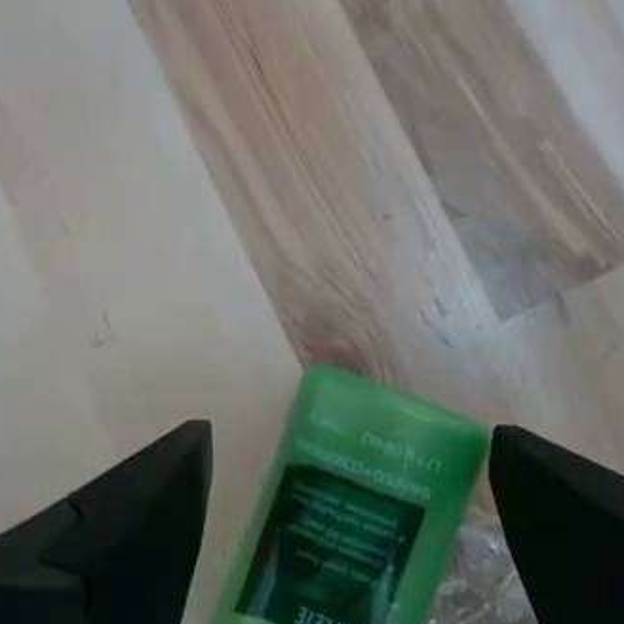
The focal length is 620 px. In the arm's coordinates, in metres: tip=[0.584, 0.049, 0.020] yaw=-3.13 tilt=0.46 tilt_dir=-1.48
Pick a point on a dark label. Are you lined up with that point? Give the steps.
Dark label: pixel (347, 531)
Going straight down, the gripper lands at: (353, 448)
Error right in the picture ≈ -0.001 m
Error up in the picture ≈ -0.014 m
Picture right, in the arm's axes = (cos(yaw), sin(yaw)) = (cos(-3.13), sin(-3.13)) = (-1.000, -0.012)
Picture up, in the arm's axes = (-sin(yaw), cos(yaw)) = (0.012, -1.000)
Move = error right · picture right + error up · picture up = -0.001 · (-1.000, -0.012) + (-0.014) · (0.012, -1.000) = (0.001, 0.014) m
New position = tip + move = (0.584, 0.049) + (0.001, 0.014) = (0.585, 0.063) m
Distance to move = √(0.001² + 0.014²) = 0.014 m
Lined up (within 0.02 m)? 0.014 < 0.02, so yes
